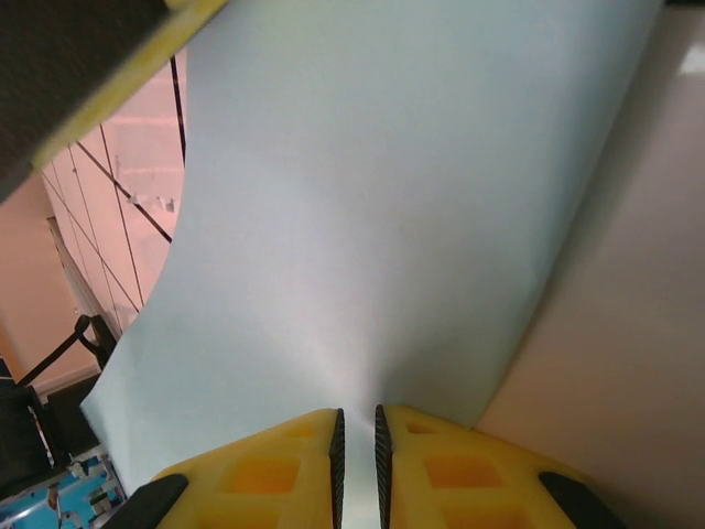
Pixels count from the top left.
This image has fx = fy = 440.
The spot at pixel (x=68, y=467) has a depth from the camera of 37.8 cm.
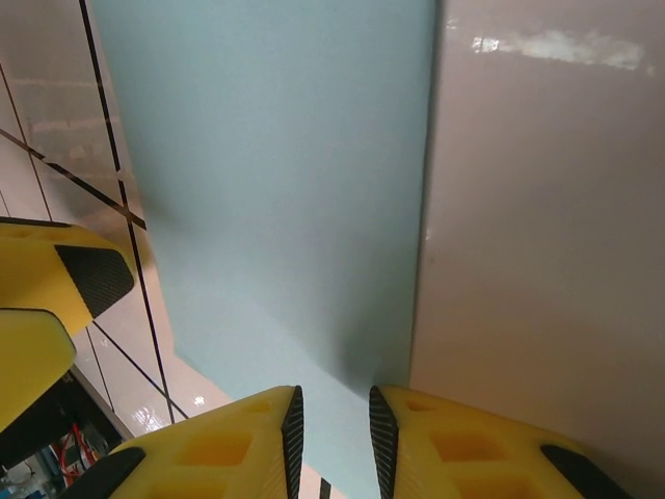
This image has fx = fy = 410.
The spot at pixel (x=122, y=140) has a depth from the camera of 13.0 cm.
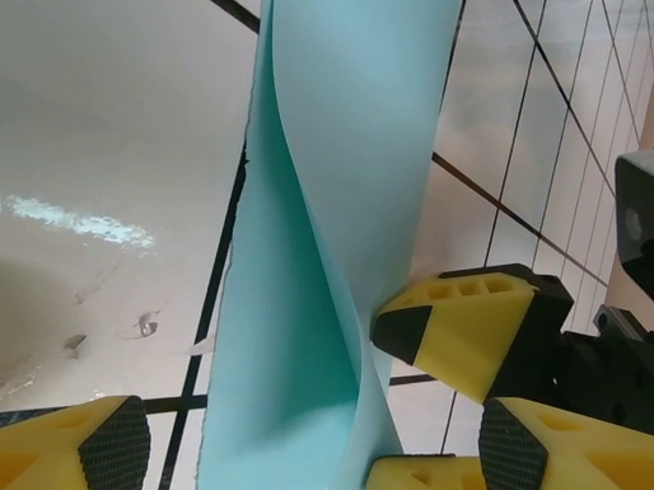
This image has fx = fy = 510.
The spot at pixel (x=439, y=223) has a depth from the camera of 23.5 cm.
